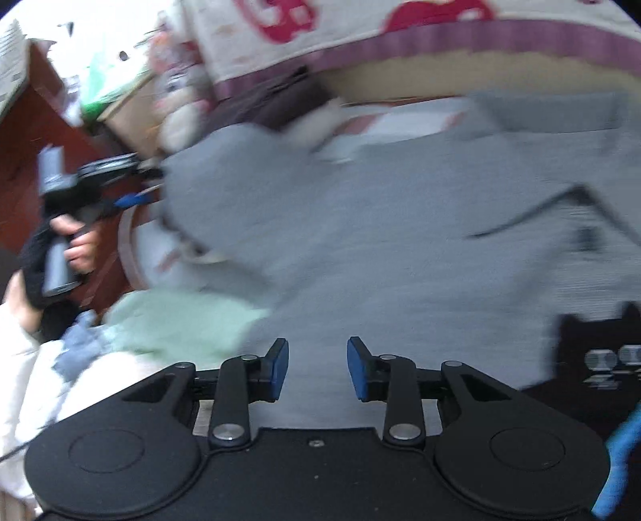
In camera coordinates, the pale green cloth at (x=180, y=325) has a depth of 14 inches.
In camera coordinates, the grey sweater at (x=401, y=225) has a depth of 11 inches.
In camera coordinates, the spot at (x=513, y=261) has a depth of 8 inches.
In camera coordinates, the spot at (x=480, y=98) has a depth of 11 inches.
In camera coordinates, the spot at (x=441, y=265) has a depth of 9 inches.
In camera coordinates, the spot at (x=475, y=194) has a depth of 10 inches.
